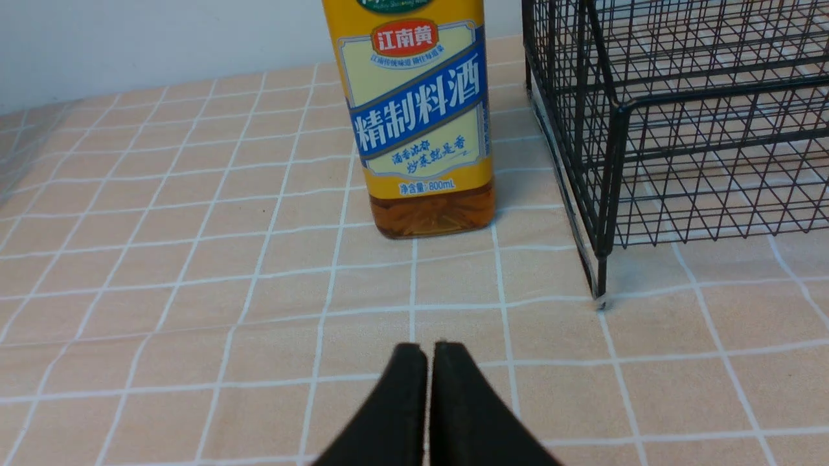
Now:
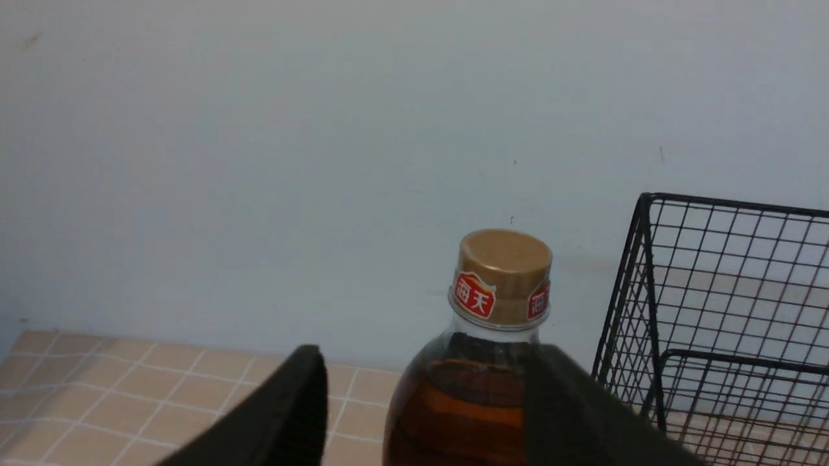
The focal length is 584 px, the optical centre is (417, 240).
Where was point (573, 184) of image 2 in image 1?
out of view
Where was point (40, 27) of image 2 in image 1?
out of view
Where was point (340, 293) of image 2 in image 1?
out of view
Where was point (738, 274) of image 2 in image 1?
out of view
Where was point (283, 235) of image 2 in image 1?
out of view
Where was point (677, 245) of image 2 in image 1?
out of view
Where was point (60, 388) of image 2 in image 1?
[44, 141]
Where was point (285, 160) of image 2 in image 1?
out of view
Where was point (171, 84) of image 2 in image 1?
out of view
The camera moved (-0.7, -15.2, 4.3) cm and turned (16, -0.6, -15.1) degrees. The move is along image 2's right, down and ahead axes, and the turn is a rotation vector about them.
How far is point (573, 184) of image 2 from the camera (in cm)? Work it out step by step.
In image 1: out of view, so can't triangulate
Estimated depth ≈ 45.5 cm
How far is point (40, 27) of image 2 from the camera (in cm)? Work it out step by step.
In image 1: out of view, so can't triangulate
Estimated depth ≈ 44.2 cm
